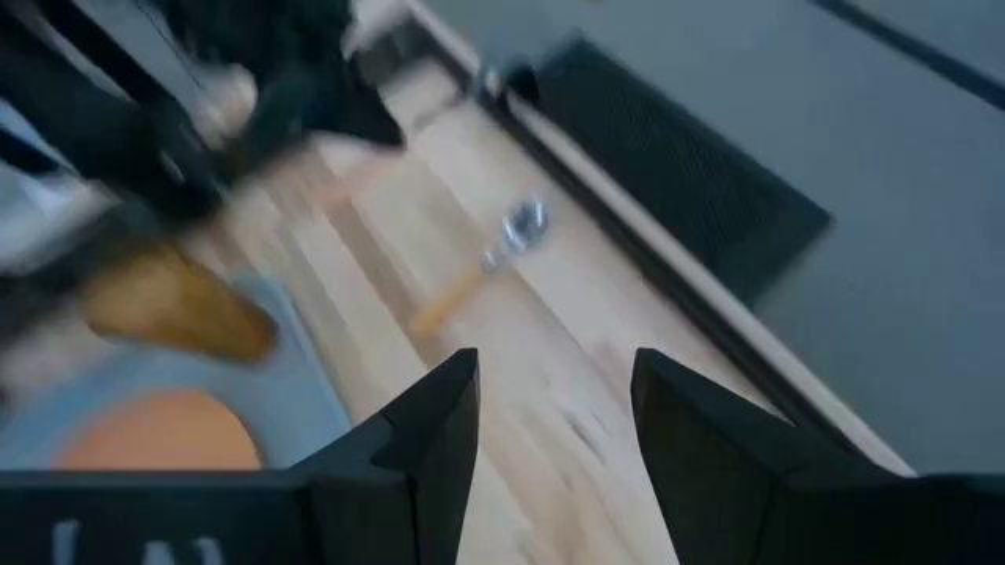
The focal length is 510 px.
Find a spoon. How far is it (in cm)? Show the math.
Pixel: (525, 222)
Opposite edges: (425, 335), (544, 204)
Size in pixels = sqrt((544 - 425)^2 + (335 - 204)^2) = 177 px
Physical size ≈ 18.3 cm
Distance = focal length * physical size / size in pixels = 510 * 18.3 / 177 = 52.7 cm
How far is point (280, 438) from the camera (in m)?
0.497
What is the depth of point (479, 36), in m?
1.851
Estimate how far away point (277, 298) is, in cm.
55.7
